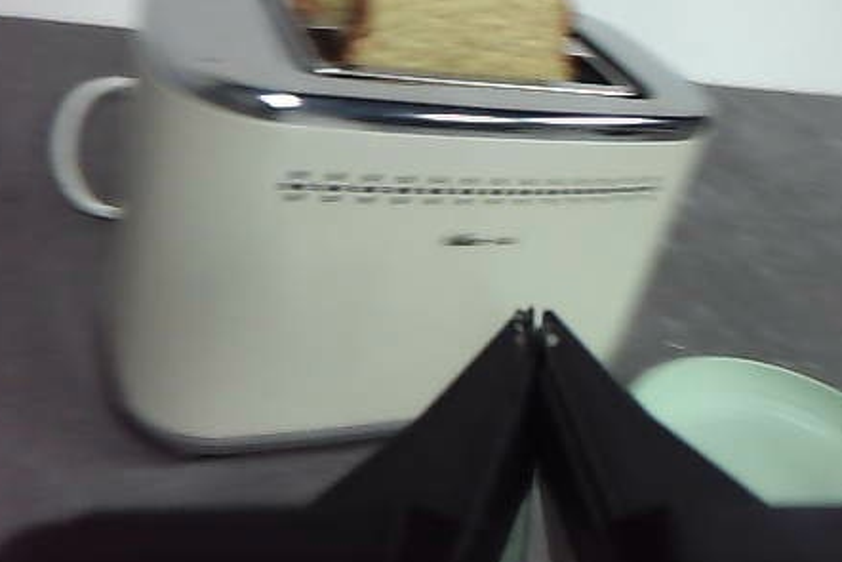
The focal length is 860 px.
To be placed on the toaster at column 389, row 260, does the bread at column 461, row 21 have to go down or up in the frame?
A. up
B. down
B.

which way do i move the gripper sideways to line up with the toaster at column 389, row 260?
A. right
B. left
B.

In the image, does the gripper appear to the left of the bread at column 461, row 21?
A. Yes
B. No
B.

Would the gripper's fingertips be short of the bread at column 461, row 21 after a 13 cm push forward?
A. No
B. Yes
B.

